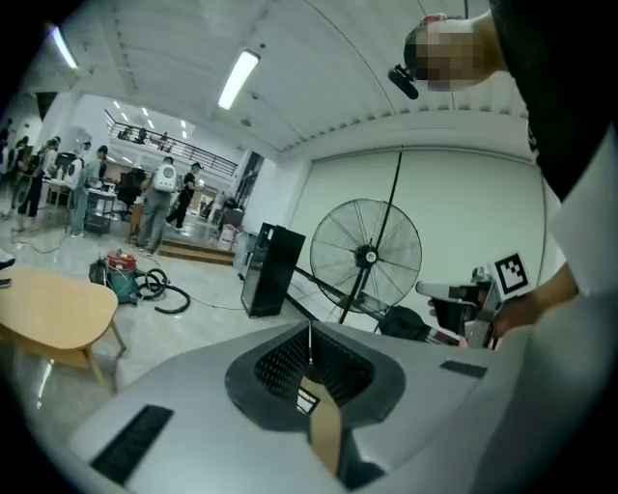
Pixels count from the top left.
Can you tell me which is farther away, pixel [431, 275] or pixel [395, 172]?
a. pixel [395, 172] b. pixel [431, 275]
a.
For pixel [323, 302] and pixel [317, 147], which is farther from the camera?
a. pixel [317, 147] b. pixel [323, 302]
a.
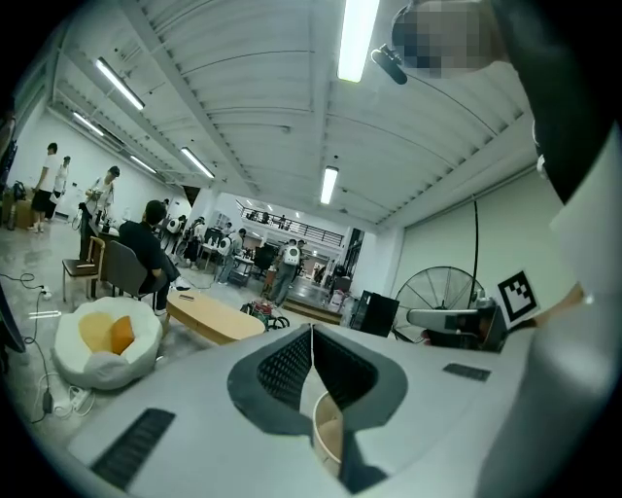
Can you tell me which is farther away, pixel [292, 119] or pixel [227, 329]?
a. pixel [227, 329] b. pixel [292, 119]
b.
